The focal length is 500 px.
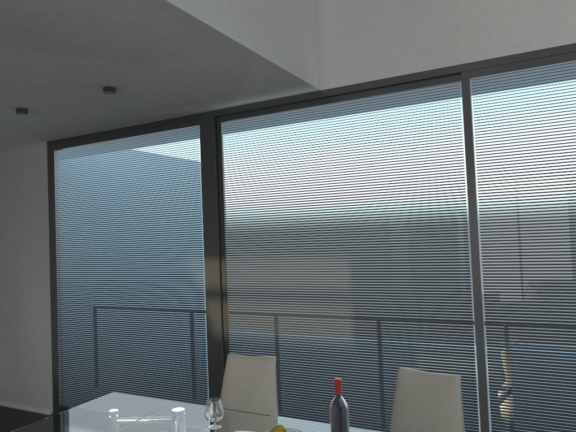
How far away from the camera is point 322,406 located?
363 centimetres

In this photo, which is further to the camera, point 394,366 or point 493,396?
point 394,366

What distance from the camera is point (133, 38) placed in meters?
2.58

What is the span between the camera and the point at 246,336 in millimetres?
3896

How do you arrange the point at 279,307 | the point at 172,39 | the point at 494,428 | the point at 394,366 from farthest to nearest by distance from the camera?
1. the point at 279,307
2. the point at 394,366
3. the point at 494,428
4. the point at 172,39

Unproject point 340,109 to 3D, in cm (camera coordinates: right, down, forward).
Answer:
(37, -77, 360)

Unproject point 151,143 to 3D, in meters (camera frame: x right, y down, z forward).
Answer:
(-1.20, -0.64, 4.40)

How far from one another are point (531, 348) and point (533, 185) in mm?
965

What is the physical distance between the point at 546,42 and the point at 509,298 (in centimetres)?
154

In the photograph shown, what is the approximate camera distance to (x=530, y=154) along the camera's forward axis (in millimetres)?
2999

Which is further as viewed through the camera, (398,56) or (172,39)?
(398,56)

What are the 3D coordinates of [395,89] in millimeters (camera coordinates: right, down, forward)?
(731, -864, 3411)

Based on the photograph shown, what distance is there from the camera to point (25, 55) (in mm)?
2737

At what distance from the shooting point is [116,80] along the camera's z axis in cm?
323

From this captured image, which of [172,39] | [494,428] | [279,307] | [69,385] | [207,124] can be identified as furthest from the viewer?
[69,385]

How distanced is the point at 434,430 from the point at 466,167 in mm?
1606

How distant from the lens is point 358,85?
351cm

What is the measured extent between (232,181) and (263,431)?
212 centimetres

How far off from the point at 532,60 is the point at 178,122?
271 centimetres

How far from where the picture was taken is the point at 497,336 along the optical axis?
3069 millimetres

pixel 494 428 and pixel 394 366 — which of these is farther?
pixel 394 366

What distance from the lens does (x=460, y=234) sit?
320 centimetres

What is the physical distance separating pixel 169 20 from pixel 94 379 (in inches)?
141
